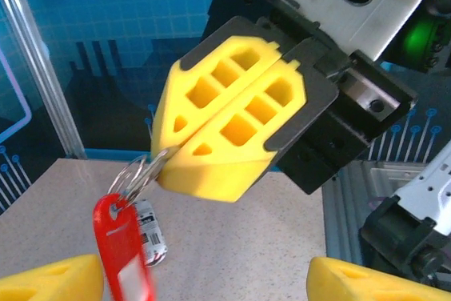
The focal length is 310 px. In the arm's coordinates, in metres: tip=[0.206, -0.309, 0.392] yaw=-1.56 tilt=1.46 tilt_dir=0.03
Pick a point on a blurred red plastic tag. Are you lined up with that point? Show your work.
Blurred red plastic tag: pixel (126, 268)
Where the gripper would land if it went straight down: below the picture
Error right in the picture ≈ -0.024 m
Error up in the picture ≈ 0.002 m
Picture right, in the arm's axes = (cos(yaw), sin(yaw)) = (cos(-1.56), sin(-1.56)) = (0.011, -1.000)
Picture up, in the arm's axes = (-sin(yaw), cos(yaw)) = (1.000, 0.011)
Move = error right × picture right + error up × picture up = -0.024 × (0.011, -1.000) + 0.002 × (1.000, 0.011) = (0.002, 0.024) m
Target = tip + move = (0.206, -0.309) + (0.002, 0.024) = (0.208, -0.285) m
Distance to move = √(0.002² + 0.024²) = 0.024 m
Lined up (within 0.02 m)? 0.024 ≥ 0.02, so no
